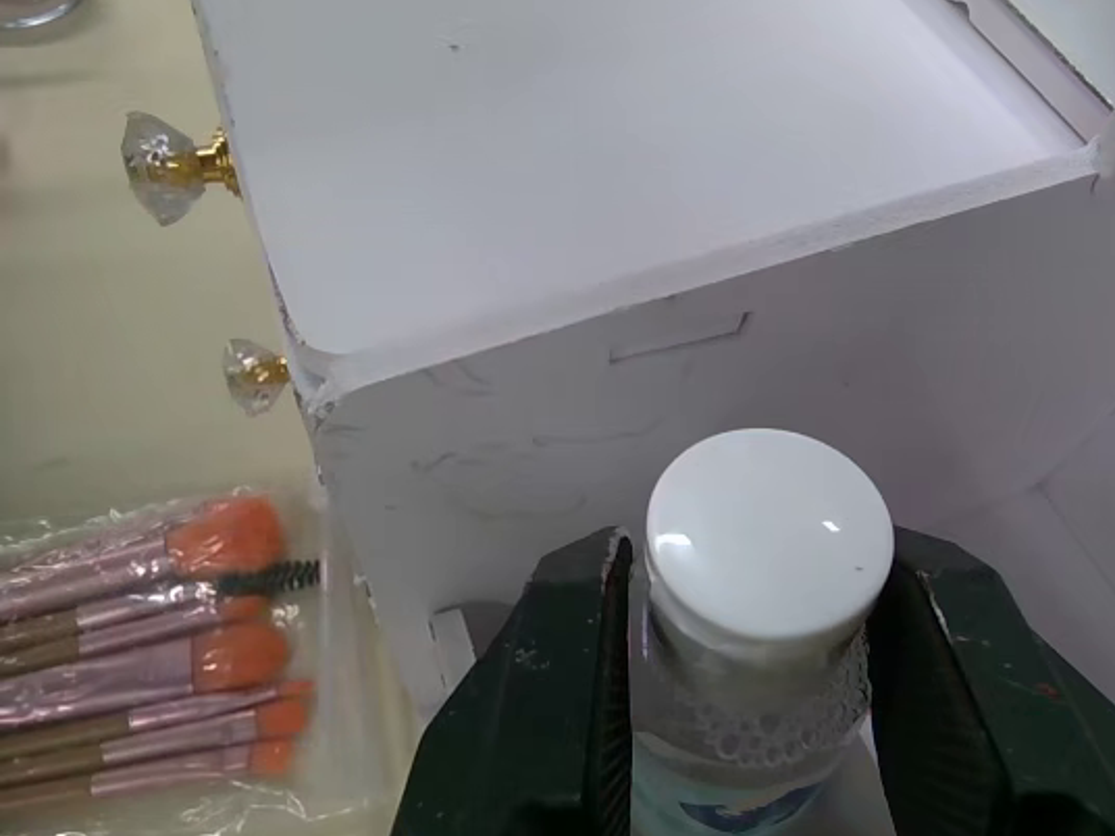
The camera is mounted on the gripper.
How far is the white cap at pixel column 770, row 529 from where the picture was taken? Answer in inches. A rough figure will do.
3 inches
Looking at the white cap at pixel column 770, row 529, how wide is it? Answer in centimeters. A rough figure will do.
2 centimeters
